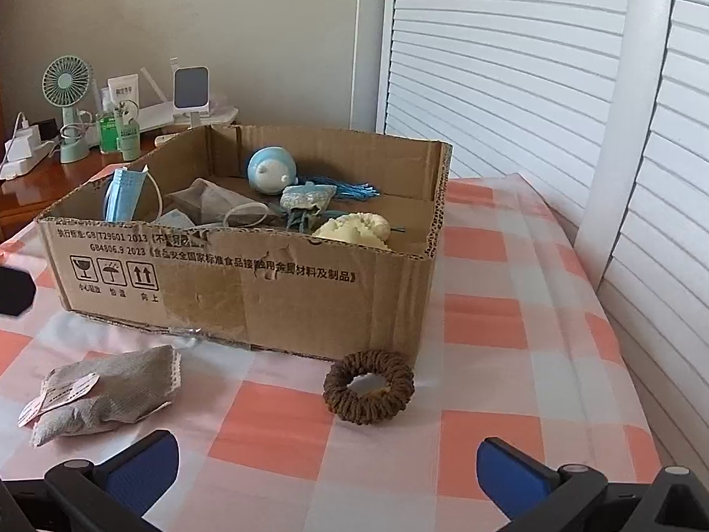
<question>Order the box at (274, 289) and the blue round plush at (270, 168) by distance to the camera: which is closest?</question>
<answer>box</answer>
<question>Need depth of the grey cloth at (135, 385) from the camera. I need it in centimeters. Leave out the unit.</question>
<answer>23.6</answer>
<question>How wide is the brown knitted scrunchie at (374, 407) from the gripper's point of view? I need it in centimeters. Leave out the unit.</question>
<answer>4.7</answer>
